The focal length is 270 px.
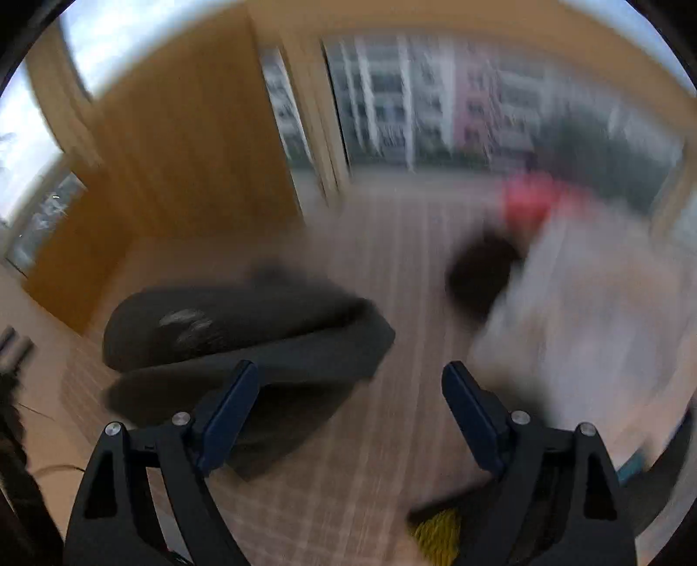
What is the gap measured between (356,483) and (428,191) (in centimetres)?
53.2

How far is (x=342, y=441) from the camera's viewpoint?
0.30 metres

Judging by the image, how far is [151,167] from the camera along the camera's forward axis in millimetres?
431

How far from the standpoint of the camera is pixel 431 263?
42.0cm

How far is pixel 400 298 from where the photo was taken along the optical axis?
39.6 centimetres

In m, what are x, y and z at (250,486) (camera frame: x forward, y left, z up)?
(0.275, 0.135, -0.269)

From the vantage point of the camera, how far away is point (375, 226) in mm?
490

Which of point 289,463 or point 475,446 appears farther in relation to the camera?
point 289,463

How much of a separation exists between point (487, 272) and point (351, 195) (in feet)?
1.10

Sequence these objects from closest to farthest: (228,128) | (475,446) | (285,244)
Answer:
1. (475,446)
2. (228,128)
3. (285,244)

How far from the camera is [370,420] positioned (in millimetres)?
307

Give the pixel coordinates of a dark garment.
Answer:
[244,331]

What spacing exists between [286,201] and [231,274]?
0.584ft

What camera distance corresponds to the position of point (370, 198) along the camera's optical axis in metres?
0.54

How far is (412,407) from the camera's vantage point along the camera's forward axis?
30.6cm

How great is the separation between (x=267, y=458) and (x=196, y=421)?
0.30 m

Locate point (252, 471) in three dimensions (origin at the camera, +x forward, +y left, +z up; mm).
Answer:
(287, 131, -249)

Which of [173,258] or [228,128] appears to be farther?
[173,258]
